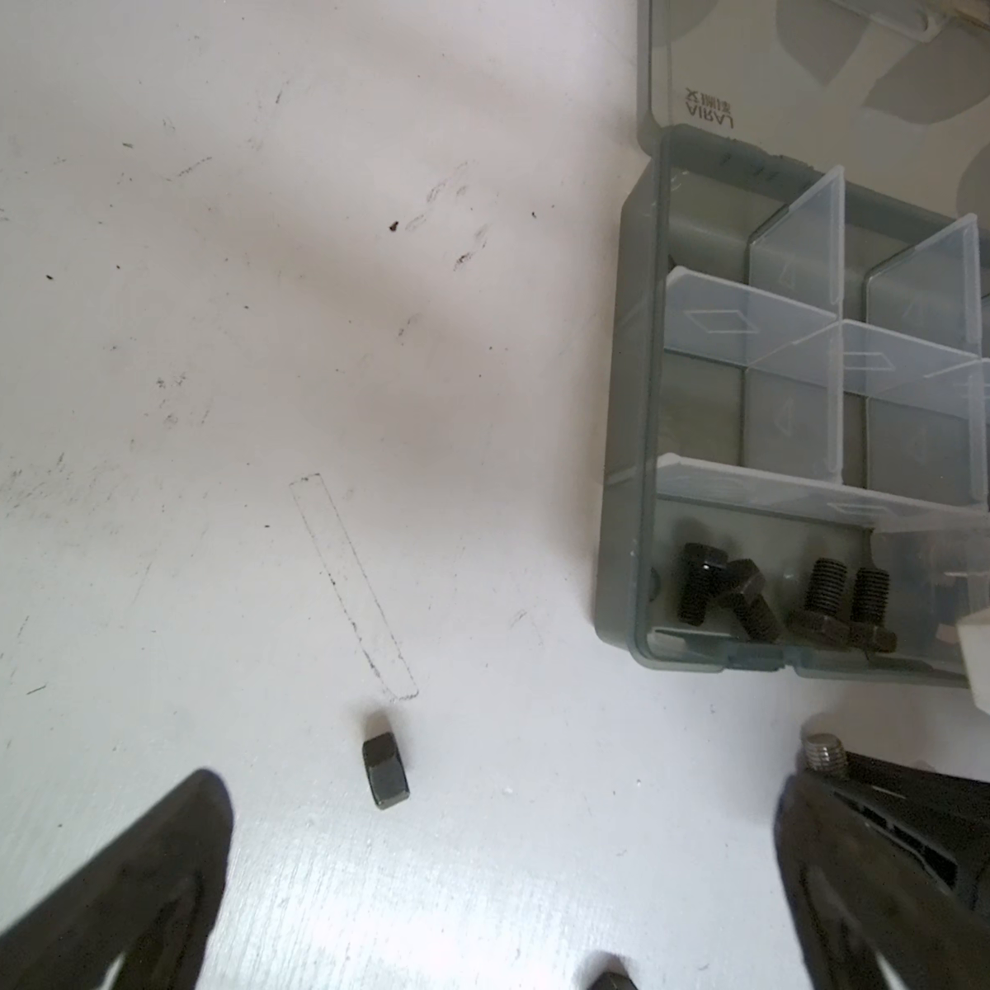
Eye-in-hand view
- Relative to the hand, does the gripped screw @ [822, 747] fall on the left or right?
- Right.
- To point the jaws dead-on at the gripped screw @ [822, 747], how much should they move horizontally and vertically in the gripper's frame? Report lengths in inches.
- Right 5.7 in / down 4.9 in.
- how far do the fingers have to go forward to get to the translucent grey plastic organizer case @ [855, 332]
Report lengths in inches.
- Approximately 6.4 in.
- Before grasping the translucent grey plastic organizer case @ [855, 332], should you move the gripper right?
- Yes.
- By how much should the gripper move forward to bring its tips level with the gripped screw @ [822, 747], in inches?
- Approximately 4.5 in.
